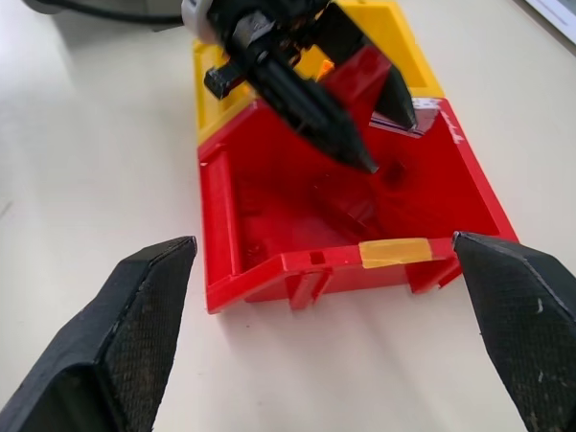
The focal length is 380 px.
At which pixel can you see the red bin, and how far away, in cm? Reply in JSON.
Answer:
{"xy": [272, 208], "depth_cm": 26.9}

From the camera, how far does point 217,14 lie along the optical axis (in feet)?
0.578

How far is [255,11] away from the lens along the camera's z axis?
0.171 metres

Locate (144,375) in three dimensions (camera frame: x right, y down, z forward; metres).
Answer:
(-0.026, 0.029, 0.068)

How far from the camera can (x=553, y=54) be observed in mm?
450

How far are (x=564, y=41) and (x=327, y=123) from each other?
480 mm

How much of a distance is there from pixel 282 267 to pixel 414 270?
0.103 meters

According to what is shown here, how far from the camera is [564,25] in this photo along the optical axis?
456mm

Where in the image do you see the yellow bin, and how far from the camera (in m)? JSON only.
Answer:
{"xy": [411, 54], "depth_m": 0.273}

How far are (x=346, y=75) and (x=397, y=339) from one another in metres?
0.164

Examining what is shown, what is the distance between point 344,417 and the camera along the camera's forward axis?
215 millimetres

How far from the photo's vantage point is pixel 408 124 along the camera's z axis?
0.702 ft

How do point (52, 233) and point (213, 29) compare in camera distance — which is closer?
point (213, 29)

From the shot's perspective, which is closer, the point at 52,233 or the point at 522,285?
the point at 522,285

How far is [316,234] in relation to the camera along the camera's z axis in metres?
0.266

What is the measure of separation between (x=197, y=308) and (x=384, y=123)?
16.9 cm

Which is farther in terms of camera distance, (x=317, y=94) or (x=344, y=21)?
(x=344, y=21)

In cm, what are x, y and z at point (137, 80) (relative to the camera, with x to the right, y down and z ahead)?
(-13.2, -11.9, 32.8)

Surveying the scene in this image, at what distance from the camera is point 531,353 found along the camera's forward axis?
0.229 feet
